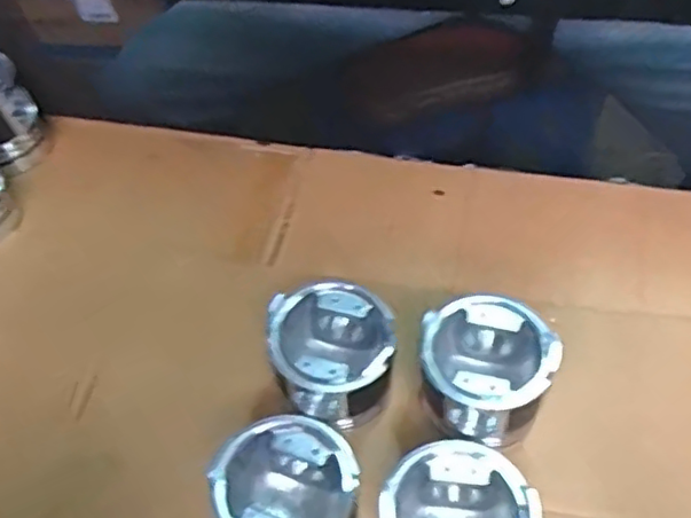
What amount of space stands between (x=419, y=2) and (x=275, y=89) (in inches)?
10.97

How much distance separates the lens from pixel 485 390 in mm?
516

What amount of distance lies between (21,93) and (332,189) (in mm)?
358

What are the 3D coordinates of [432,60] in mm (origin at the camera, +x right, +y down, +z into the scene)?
(107, -245, 868)

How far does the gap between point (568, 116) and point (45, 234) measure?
0.65m

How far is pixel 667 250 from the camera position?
0.68 metres

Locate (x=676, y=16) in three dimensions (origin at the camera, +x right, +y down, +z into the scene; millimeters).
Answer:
(275, -202, 585)

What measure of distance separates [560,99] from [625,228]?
0.799 feet

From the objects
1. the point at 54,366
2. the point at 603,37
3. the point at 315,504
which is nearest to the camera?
the point at 315,504

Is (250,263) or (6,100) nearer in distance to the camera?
(250,263)

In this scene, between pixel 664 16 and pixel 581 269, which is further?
pixel 581 269

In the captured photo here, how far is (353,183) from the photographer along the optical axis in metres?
0.76

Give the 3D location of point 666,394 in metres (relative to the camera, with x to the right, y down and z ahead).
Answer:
(0.276, 0.117, 0.606)

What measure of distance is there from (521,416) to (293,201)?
1.120ft

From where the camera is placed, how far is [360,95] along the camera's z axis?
915 millimetres

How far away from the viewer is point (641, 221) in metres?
0.70

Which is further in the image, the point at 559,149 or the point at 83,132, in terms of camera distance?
the point at 559,149

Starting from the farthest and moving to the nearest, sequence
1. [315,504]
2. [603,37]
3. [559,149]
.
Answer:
[559,149] → [603,37] → [315,504]

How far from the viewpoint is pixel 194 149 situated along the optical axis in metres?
0.82

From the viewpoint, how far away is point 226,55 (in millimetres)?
784

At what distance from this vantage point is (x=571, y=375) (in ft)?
2.02

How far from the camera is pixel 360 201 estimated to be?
753mm

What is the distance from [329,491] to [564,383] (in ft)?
0.75
